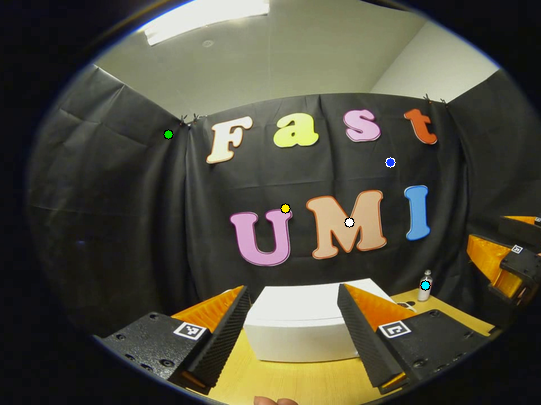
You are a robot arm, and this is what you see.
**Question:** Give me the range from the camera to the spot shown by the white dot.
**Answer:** 730 millimeters.

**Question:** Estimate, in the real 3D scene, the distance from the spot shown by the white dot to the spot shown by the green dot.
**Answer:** 1095 millimeters.

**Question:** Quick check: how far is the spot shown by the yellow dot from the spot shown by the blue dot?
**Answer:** 573 millimeters.

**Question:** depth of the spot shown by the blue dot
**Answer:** 712 millimeters.

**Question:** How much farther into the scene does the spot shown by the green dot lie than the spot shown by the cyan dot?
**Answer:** 375 millimeters.

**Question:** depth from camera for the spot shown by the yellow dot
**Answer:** 806 millimeters.

